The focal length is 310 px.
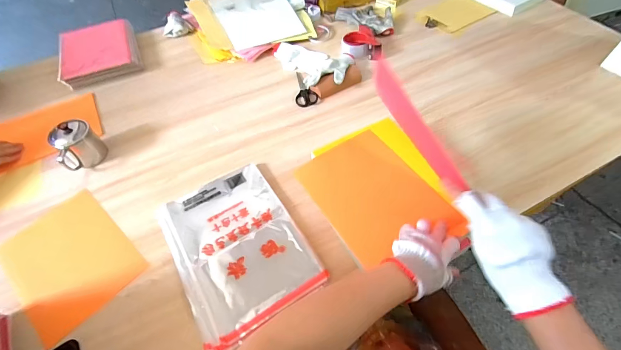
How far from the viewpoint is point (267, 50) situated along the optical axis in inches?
40.92

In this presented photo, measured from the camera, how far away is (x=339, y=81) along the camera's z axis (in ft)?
2.980

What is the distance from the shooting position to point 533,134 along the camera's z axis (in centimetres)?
82.5

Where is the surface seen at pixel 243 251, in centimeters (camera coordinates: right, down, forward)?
(-13.8, 15.9, 63.6)

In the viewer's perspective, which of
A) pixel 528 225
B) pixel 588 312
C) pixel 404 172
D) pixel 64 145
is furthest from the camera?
pixel 588 312

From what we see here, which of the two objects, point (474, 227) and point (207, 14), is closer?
point (474, 227)

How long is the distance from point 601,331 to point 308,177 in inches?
63.65

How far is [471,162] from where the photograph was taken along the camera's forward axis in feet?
2.568

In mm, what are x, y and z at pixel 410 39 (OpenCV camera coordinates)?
(355, -478, 1091)

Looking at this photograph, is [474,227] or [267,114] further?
[267,114]

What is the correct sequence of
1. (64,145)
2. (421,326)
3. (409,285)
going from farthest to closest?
1. (421,326)
2. (64,145)
3. (409,285)

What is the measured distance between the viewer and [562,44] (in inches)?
40.25

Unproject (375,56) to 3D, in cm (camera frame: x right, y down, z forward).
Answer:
(21.6, -39.4, 102.3)

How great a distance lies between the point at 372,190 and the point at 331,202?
0.284 feet

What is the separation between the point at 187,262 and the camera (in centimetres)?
61.6

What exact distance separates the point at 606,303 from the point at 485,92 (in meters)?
1.235

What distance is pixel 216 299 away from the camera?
0.570 metres

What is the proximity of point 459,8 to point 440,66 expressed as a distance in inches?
16.00

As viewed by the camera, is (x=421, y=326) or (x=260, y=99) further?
(x=421, y=326)

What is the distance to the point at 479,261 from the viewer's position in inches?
14.68

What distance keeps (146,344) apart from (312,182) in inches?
16.85

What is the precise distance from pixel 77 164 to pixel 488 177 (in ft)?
3.296

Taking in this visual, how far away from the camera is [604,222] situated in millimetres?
1663
